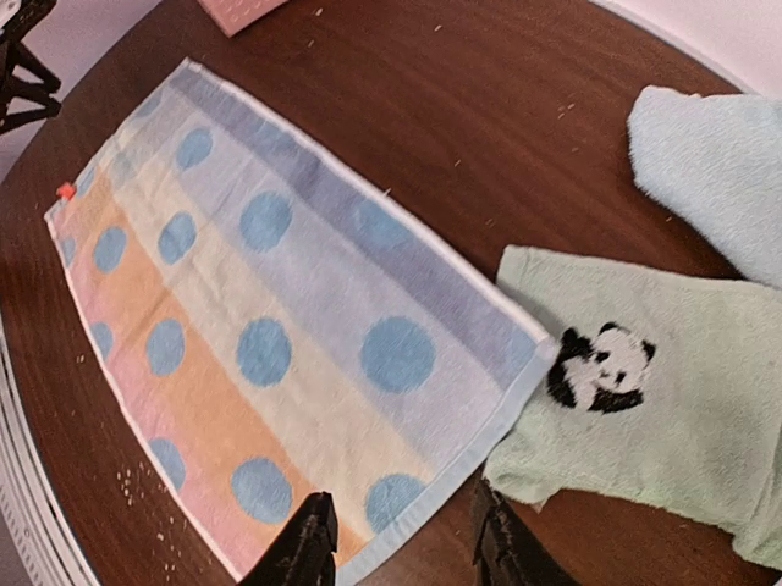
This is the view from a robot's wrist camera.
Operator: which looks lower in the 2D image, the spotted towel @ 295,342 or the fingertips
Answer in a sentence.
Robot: The fingertips are lower in the 2D image.
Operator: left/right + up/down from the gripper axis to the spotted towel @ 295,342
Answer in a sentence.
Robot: The alignment correction needed for the spotted towel @ 295,342 in the tool frame is 2.6 inches left and 1.9 inches down.
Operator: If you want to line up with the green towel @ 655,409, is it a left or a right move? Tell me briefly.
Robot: Should be right.
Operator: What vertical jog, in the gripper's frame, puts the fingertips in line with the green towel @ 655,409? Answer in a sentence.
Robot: The up/down move of the end effector in its own frame that lines it up with the green towel @ 655,409 is 1.6 inches down.
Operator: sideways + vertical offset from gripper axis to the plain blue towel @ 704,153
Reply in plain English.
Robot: Needs 7.4 inches right and 3.4 inches up to point at the plain blue towel @ 704,153.
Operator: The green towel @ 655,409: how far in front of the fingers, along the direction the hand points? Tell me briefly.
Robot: Roughly 3.0 inches ahead of the tips.
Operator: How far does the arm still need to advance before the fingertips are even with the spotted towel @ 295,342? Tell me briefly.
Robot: Something like 6.3 inches.
